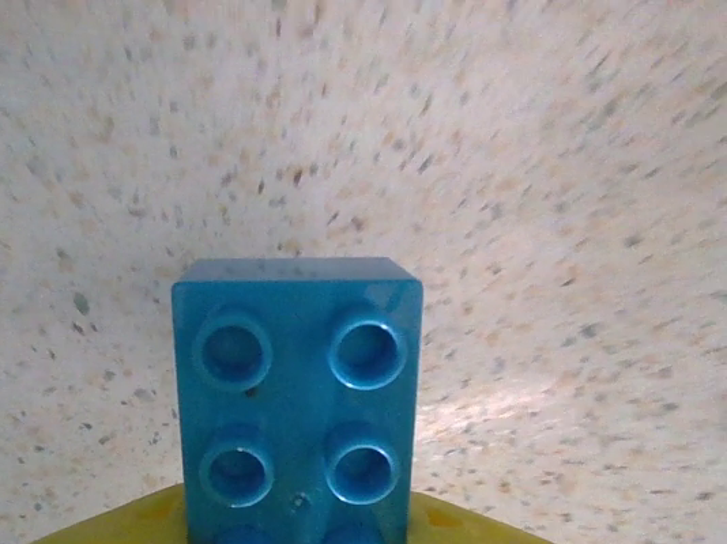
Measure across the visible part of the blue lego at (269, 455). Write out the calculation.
Physical span ≈ 3.0 cm
Opposite edges: (183, 455), (411, 455)
Apparent span = 411 − 183 = 228 px
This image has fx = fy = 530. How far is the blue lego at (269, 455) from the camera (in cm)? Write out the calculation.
Depth = focal length × physical span ÷ apparent span = 530 × 3.0 ÷ 228 = 7.0 cm
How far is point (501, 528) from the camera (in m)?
0.07
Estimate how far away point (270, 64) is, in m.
0.12
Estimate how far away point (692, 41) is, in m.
0.13
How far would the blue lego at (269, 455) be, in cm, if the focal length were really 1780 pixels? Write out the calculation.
Depth = focal length × physical span ÷ apparent span = 1780 × 3.0 ÷ 228 = 23.4 cm
